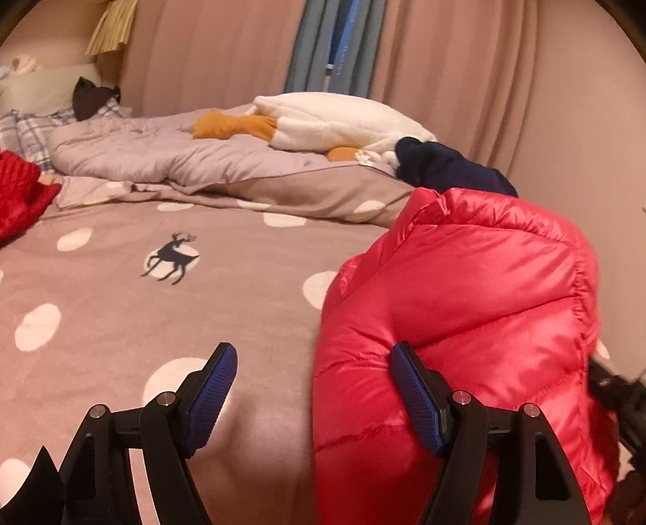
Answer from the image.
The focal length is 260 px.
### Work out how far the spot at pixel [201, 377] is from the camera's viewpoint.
0.080 m

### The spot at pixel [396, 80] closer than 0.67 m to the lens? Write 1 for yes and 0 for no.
0

